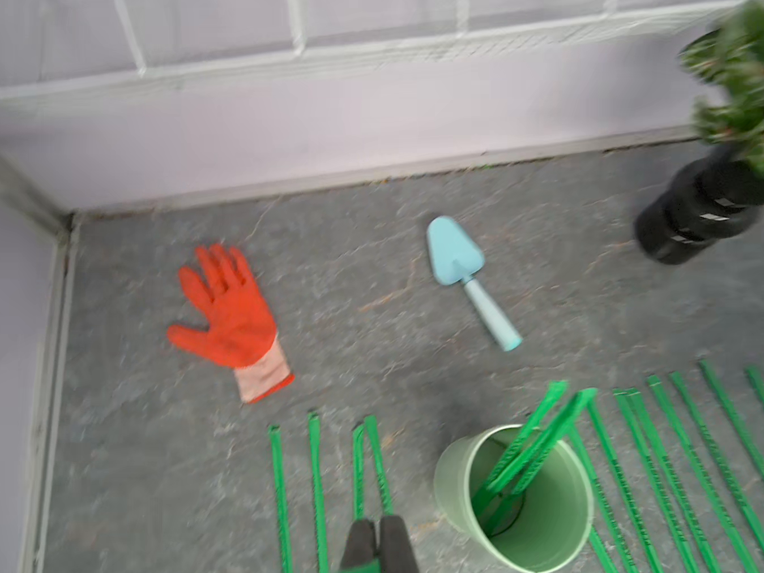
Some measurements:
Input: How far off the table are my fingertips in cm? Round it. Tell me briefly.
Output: The tips are 39 cm up.
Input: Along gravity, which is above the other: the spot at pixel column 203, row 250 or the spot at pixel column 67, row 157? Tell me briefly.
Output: It's the spot at pixel column 67, row 157.
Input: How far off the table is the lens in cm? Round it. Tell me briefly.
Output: It's 50 cm up.
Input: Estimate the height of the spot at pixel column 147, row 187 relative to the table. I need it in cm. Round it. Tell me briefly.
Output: It's 2 cm up.
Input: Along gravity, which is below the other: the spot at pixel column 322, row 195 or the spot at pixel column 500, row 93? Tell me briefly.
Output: The spot at pixel column 322, row 195 is lower.
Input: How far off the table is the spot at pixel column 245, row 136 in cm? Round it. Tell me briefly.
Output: Its height is 8 cm.
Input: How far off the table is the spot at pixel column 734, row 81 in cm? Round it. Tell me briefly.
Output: It's 23 cm up.
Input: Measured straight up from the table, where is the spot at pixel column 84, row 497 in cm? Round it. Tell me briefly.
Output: It's 0 cm up.
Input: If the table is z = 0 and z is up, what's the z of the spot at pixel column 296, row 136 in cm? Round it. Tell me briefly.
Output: Its height is 7 cm.
